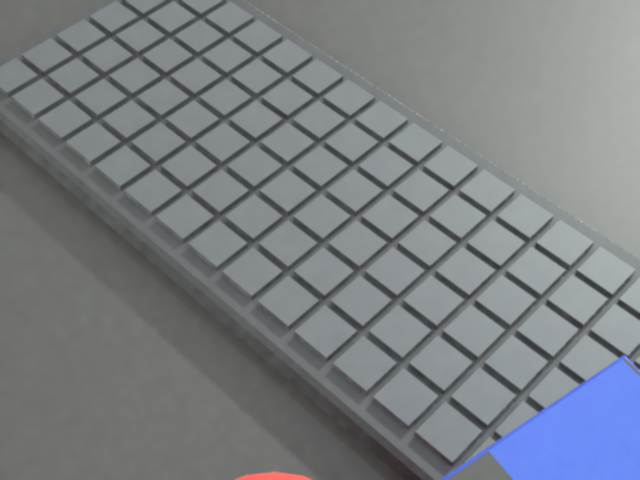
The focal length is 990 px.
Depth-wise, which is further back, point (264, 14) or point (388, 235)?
point (264, 14)
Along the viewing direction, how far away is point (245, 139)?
41.4 centimetres
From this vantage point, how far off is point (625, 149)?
44.0 centimetres
